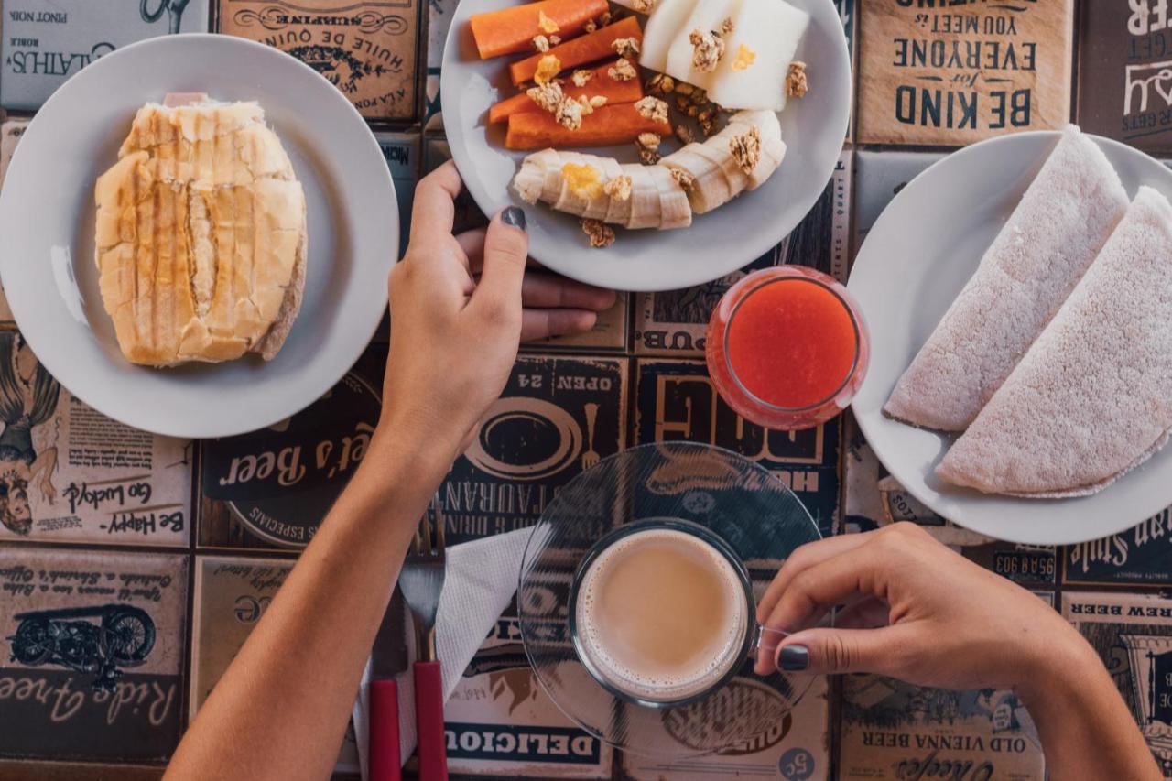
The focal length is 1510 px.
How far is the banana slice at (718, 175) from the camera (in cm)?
70.3
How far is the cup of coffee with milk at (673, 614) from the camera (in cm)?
70.0
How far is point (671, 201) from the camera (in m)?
0.704
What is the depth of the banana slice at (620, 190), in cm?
70.6
